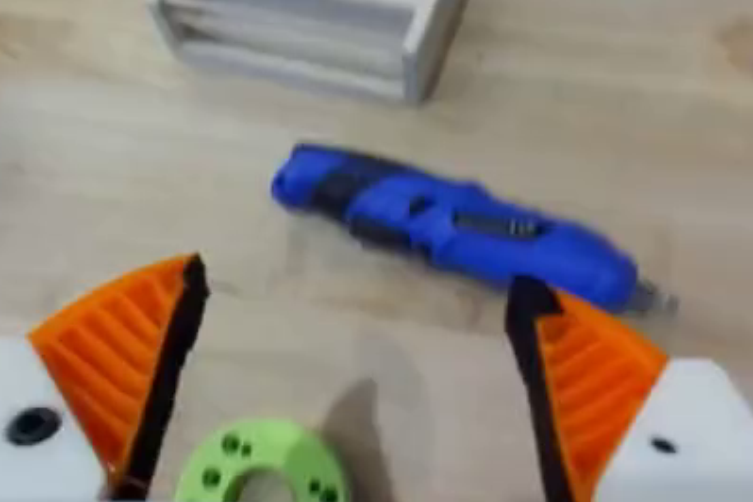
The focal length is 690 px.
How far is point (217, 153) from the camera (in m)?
0.45
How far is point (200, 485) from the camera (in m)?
0.34
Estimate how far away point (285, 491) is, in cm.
35.3
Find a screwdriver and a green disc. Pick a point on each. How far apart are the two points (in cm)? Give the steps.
Screwdriver: at (457, 233), depth ≈ 35.9 cm
Green disc: at (263, 463), depth ≈ 34.3 cm
Difference across the image ≈ 15.2 cm
Depth difference = 35.9 − 34.3 = 1.6 cm
Distance = √(difference across the image² + depth difference²) = √(15.2² + 1.6²) = 15.3 cm
